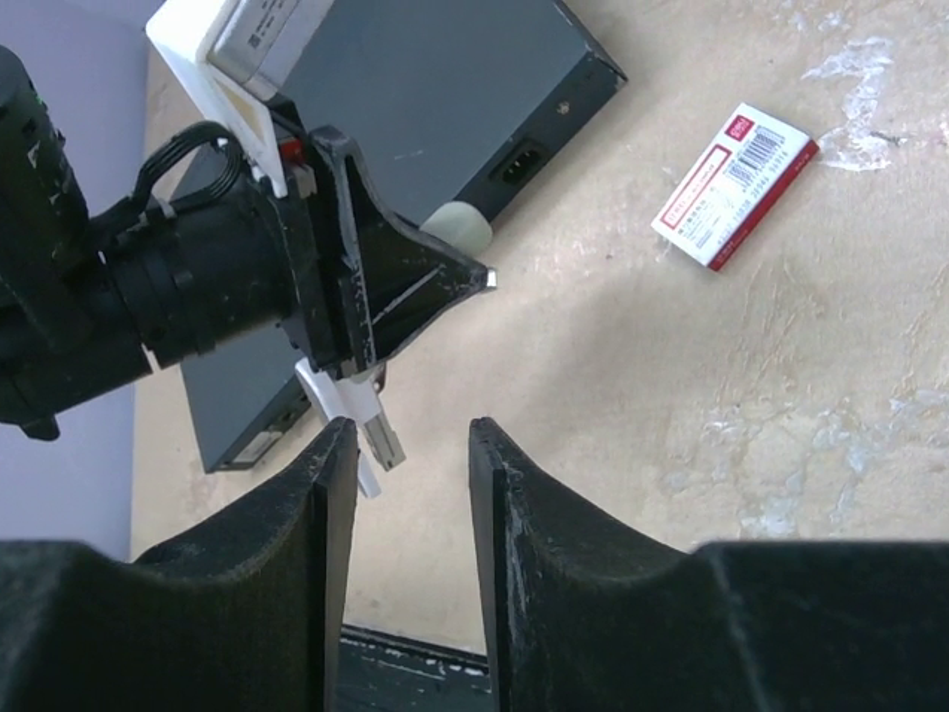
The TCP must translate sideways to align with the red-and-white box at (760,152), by 15.5 cm to the right.
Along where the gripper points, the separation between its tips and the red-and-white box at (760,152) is 17.3 cm.
